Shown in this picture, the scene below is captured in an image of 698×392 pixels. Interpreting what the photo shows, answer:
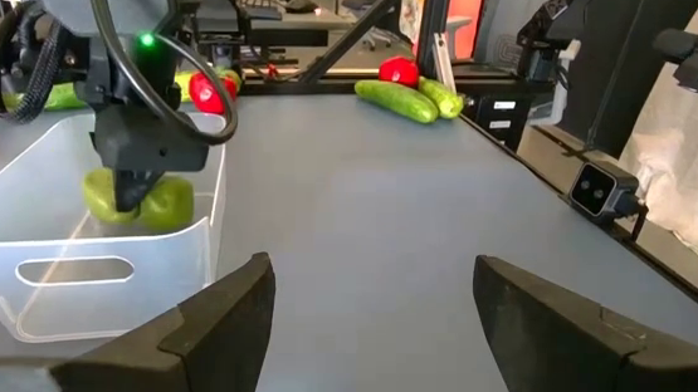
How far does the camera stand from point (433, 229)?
0.383 metres

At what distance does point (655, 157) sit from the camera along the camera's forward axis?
7.871 feet

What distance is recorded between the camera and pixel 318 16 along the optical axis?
1.147 metres

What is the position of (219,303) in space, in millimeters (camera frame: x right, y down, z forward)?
(-24, 20, 76)

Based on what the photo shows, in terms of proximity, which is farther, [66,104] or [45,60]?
[66,104]

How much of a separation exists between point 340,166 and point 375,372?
27.2 centimetres

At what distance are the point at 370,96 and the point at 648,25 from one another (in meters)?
2.607

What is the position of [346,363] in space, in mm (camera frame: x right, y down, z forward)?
(-2, 104, 251)

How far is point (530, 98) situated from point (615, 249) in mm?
564

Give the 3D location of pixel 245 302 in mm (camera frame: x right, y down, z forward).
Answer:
(-21, 21, 81)

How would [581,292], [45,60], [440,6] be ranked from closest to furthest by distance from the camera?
[45,60]
[581,292]
[440,6]

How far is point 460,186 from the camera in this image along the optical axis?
45.8 cm

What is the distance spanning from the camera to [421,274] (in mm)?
327

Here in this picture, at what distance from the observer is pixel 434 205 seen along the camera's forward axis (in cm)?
41.9

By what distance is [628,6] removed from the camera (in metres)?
2.500

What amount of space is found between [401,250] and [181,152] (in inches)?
7.64

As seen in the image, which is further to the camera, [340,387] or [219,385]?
[340,387]

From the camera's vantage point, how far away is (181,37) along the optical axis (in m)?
0.270

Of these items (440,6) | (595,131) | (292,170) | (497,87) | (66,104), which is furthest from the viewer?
(595,131)

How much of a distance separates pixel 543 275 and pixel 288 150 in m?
0.318

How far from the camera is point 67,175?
0.349 m

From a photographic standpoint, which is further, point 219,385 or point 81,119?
point 81,119

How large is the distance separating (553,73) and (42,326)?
36.61 inches
